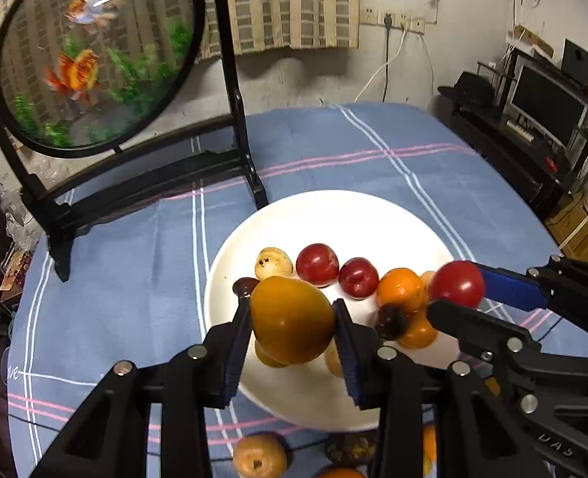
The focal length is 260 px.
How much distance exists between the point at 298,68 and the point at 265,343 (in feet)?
3.30

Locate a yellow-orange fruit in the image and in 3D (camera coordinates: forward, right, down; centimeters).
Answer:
(291, 322), at (9.9, -0.1, 3.4)

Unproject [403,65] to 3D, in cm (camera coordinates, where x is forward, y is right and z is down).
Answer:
(86.0, 48.9, -77.0)

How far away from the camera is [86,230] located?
325mm

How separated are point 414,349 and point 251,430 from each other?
0.17 metres

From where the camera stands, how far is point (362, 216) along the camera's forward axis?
0.29 meters

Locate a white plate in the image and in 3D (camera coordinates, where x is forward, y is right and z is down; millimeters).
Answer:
(312, 221), at (298, 21, -20)

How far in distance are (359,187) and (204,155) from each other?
22.2 centimetres

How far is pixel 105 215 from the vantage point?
318 millimetres

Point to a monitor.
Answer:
(547,100)

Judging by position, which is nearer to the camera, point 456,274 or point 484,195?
point 456,274

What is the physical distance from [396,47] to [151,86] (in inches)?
40.99

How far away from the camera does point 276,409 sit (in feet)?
0.53

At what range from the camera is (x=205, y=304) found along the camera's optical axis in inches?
8.52

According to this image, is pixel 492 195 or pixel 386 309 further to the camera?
pixel 492 195

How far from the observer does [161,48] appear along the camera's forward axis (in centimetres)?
19.9

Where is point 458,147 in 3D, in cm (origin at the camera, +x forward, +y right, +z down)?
(41.1, 33.3, -18.5)

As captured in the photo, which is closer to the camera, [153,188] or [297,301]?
[297,301]

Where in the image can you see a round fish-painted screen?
(96, 59)

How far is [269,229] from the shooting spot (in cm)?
28.6

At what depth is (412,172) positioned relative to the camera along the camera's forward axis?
35.4cm
